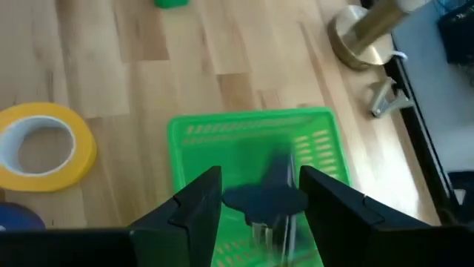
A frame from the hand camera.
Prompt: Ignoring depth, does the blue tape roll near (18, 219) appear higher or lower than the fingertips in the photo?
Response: The blue tape roll near (18, 219) is lower in the photo.

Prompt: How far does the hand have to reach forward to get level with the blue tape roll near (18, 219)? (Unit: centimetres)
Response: Estimated 2.8 cm.

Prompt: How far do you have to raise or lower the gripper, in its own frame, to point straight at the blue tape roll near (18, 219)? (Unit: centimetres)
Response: Go 4.9 cm down.

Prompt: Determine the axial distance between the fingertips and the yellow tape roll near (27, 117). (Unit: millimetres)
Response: About 61 mm, forward only.

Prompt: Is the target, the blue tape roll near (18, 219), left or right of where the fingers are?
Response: Left, that's it.

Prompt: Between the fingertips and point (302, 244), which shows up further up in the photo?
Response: The fingertips are further up in the photo.

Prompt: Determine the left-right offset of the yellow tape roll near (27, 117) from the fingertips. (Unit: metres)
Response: Maybe 0.158 m to the left.

